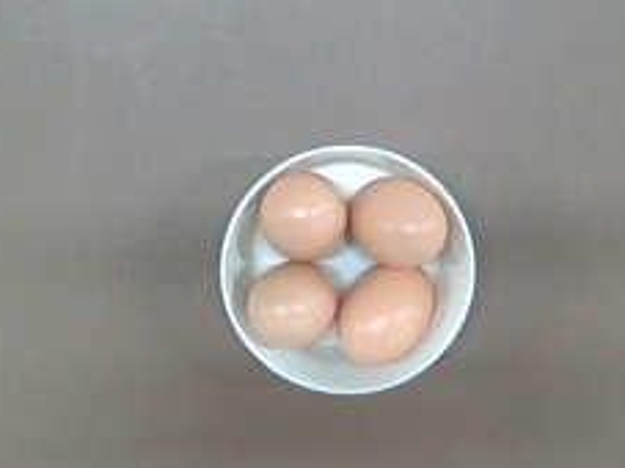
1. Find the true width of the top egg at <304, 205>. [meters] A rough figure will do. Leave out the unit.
0.04
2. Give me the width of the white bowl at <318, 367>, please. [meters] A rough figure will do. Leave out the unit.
0.12
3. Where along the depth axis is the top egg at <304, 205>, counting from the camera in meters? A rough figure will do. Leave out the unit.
0.49
